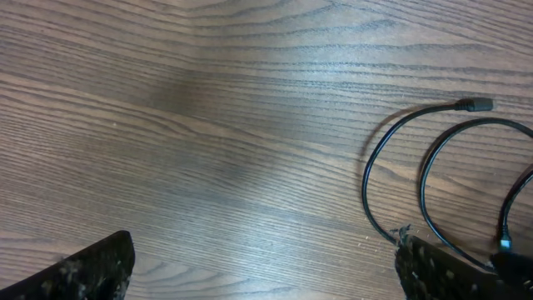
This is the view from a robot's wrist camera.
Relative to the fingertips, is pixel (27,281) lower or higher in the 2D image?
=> In the 2D image, pixel (27,281) appears lower than the fingertips.
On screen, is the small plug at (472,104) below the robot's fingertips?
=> No.
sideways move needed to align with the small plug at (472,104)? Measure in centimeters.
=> Just about 18.7 centimeters to the right.
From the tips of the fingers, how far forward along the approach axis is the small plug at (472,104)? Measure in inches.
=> 6.6 inches ahead.
